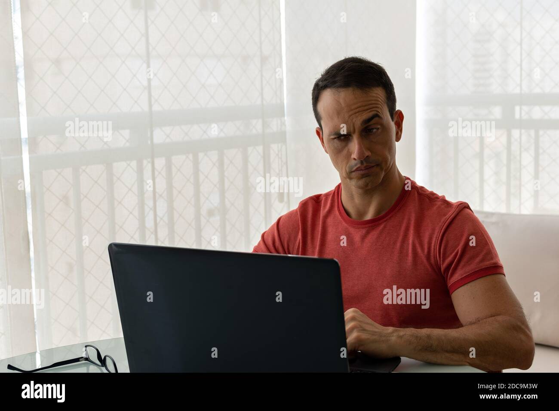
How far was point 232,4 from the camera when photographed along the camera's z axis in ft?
9.06

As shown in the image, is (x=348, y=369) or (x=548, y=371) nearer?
(x=348, y=369)

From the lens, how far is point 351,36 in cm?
310

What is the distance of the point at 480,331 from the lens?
1127mm

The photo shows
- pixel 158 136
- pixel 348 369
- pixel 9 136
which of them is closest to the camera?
pixel 348 369

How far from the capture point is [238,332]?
0.84m

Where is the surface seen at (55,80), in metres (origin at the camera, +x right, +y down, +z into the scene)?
(-0.86, -0.48, 2.29)

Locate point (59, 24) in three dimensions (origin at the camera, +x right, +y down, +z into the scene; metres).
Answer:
(-0.84, -0.69, 2.27)

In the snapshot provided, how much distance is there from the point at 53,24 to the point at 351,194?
1.45 m

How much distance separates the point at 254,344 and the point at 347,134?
2.37 ft

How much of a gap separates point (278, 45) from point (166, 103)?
69cm

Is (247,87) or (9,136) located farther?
(247,87)

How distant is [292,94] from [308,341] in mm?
2347

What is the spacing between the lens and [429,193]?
142 cm

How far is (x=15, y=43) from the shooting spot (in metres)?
2.20

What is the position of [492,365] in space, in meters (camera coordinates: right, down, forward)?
(0.40, 0.30, 1.12)

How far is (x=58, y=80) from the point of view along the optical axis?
229 cm

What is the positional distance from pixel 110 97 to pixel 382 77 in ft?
4.44

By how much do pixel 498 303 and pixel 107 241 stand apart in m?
1.74

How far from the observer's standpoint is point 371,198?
4.76ft

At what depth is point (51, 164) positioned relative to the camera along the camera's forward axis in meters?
2.31
